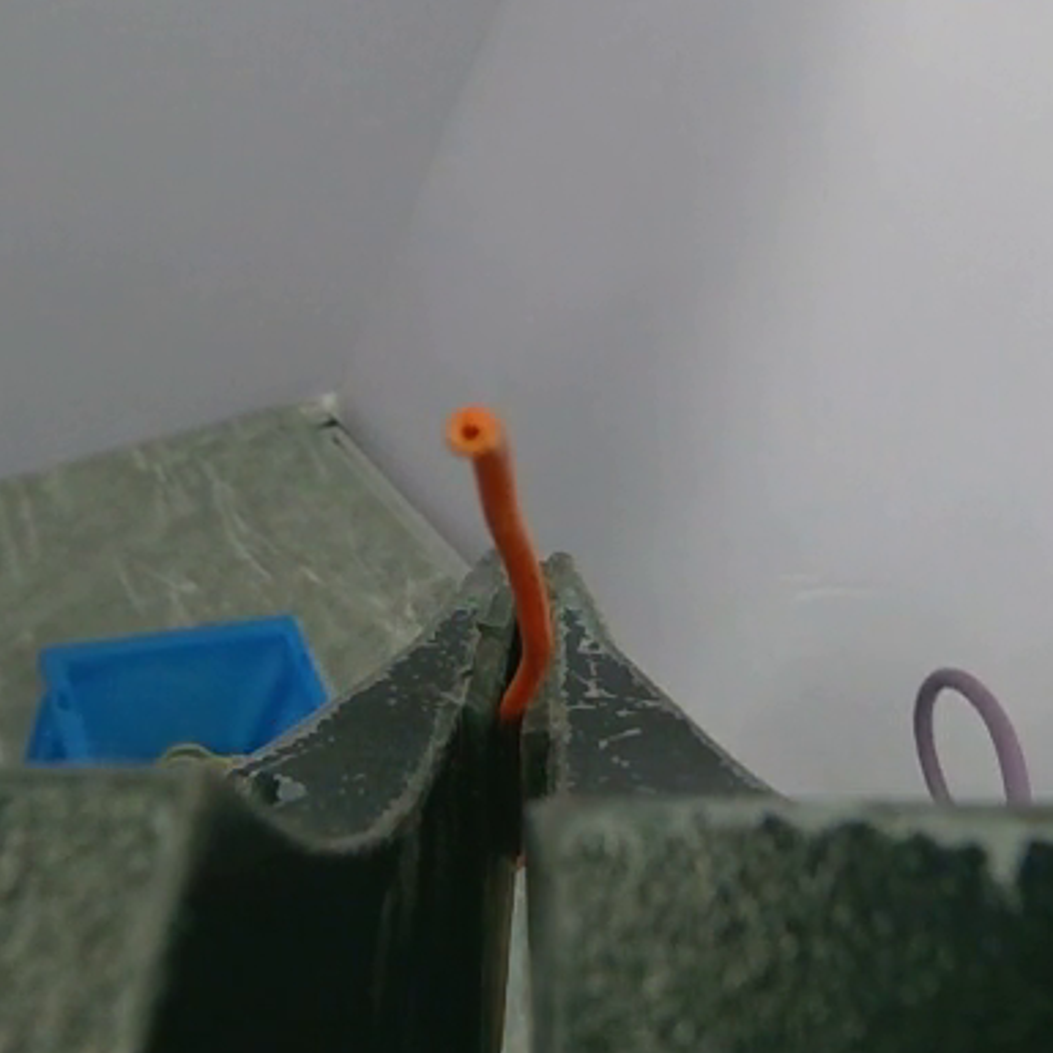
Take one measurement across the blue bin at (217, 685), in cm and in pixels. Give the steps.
Real size ≈ 15.8 cm
Opposite edges: (36, 714), (318, 677)
Size in the image = √((318 − 36)² + (714 − 677)²) = 284 px
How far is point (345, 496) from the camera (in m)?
1.016
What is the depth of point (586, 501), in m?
0.966
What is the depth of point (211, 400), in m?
0.988
